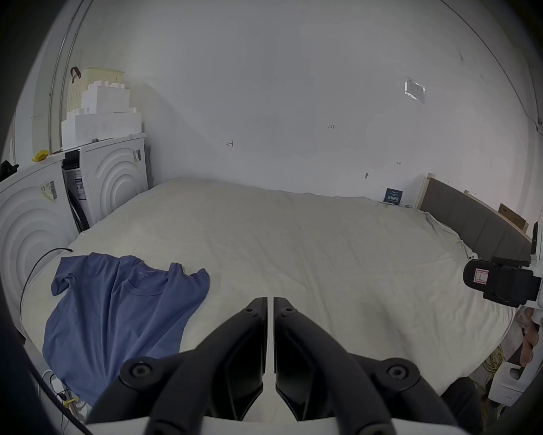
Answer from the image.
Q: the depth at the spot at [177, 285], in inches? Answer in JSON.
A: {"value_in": 14.0}
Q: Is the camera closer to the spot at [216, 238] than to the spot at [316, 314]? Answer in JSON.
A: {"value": false}
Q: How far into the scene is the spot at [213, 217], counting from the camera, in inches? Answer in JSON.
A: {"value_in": 27.7}
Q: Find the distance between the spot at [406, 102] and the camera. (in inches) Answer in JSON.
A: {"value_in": 36.1}
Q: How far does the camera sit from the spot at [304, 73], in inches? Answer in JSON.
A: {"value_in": 35.1}
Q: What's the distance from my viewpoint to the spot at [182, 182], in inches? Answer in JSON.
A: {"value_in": 41.3}
